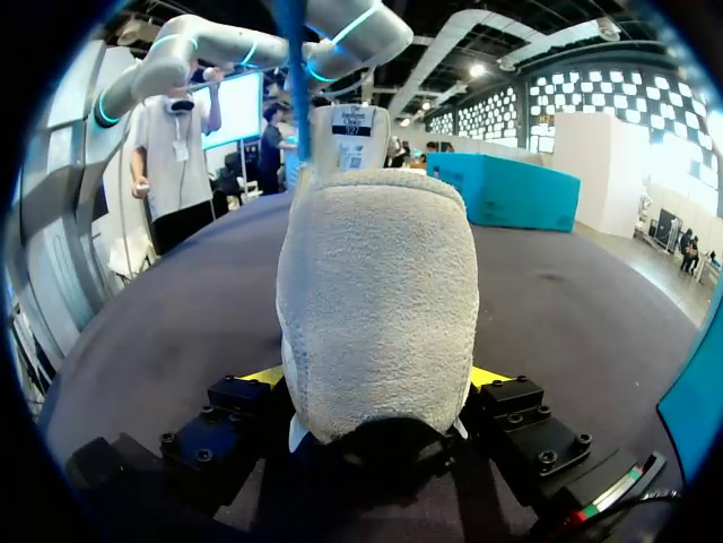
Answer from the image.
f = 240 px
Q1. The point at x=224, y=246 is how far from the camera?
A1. 14.3 inches

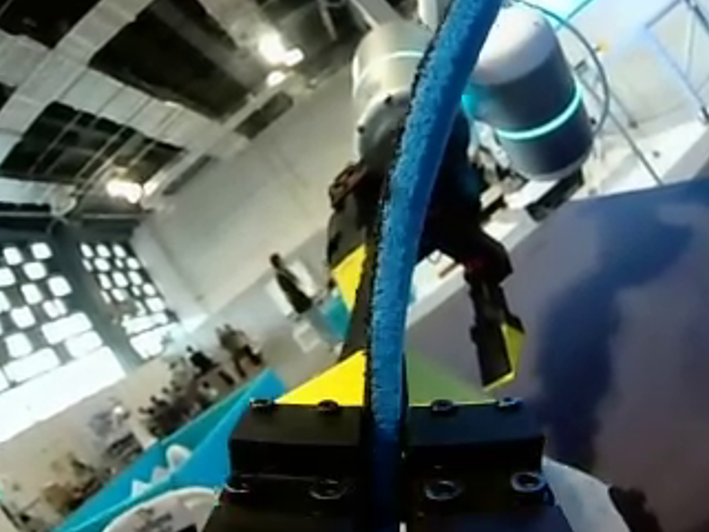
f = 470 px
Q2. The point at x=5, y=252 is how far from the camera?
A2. 268.1 inches

